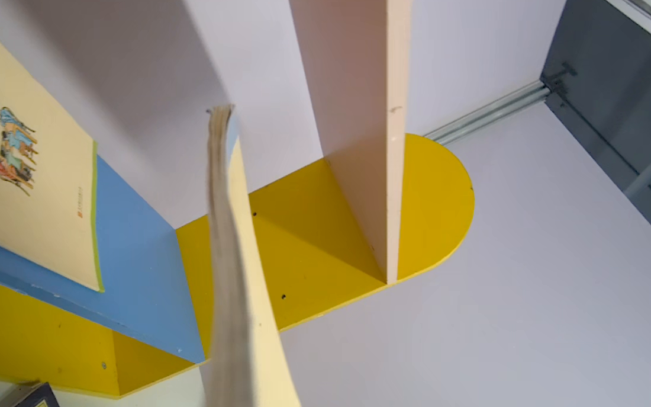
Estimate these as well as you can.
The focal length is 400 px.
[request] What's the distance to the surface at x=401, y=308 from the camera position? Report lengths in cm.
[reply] 89.1cm.
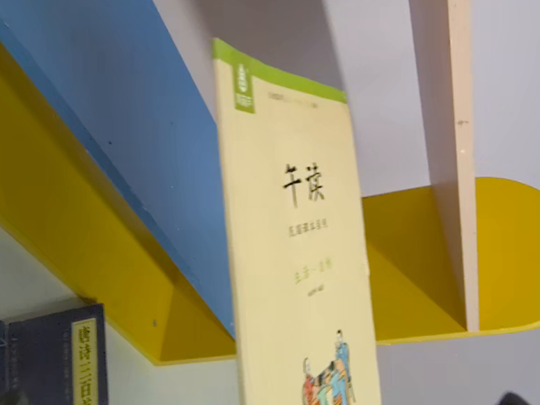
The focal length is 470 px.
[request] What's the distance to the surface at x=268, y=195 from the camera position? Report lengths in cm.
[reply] 22.7cm.
